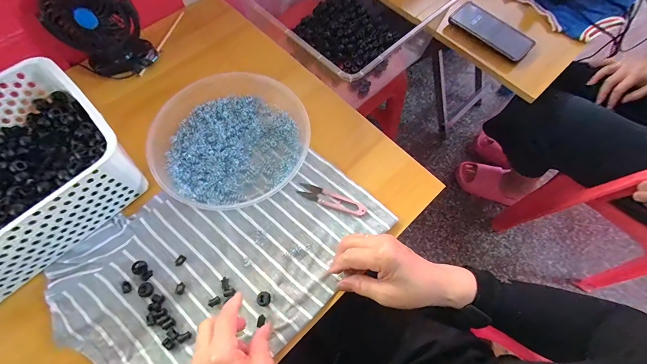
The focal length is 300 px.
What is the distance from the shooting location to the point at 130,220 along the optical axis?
40.8cm

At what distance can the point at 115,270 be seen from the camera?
38.7 cm

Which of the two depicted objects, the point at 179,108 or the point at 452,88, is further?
the point at 452,88

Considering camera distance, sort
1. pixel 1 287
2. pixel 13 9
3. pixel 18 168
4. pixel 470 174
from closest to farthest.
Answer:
pixel 1 287 → pixel 18 168 → pixel 13 9 → pixel 470 174

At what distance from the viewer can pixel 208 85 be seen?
18.74 inches

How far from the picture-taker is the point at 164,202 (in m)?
0.42

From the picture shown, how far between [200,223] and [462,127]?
105.3 cm

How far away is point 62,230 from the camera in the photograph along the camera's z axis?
0.36 meters

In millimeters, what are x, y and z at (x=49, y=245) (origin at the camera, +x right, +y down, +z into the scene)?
(-331, 76, 360)

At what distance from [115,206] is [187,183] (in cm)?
9.7

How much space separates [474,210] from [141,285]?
979 mm

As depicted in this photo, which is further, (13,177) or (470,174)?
(470,174)

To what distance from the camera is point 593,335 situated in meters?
0.33

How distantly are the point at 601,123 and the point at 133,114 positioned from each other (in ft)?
2.99

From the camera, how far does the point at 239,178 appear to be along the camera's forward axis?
43.4 cm

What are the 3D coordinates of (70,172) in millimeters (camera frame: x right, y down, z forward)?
(-314, -12, 370)

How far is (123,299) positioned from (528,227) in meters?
1.12

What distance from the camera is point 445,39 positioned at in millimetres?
644

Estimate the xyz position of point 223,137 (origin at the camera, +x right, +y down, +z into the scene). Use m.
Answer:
(-0.151, -0.068, 0.450)

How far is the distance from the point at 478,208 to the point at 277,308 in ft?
2.86

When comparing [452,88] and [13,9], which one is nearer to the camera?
[13,9]

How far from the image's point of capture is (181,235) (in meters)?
0.41

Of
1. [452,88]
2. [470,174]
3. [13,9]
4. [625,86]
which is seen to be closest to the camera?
[13,9]
